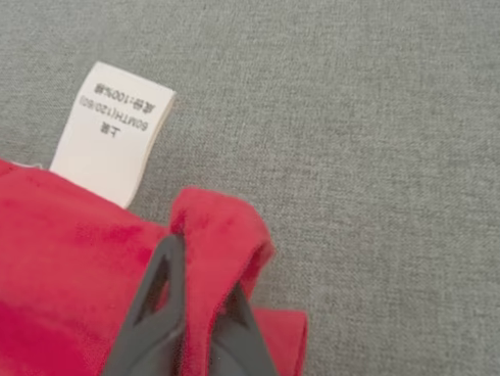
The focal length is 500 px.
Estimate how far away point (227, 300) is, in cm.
8.0
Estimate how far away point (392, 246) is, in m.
0.139
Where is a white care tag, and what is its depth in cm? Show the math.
Position in the image: (117, 130)
Edges: (88, 189), (134, 74)
Span in pixels = √((134 - 88)² + (189 - 74)²) = 124 px
True span ≈ 3.1 cm
Distance = focal length × true span / span in pixels = 500 × 3.1 / 124 = 12.5 cm
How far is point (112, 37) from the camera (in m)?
0.227
